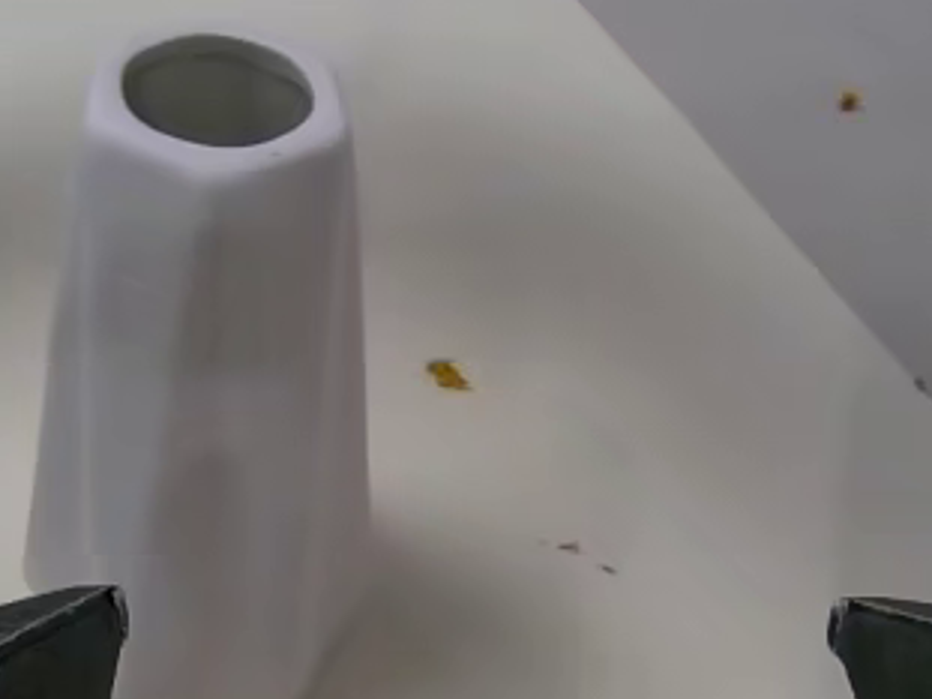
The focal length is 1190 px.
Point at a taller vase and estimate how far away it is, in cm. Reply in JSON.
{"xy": [205, 433], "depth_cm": 20.8}
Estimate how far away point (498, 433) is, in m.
0.349
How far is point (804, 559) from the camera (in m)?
0.341
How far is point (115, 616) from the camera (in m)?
0.104
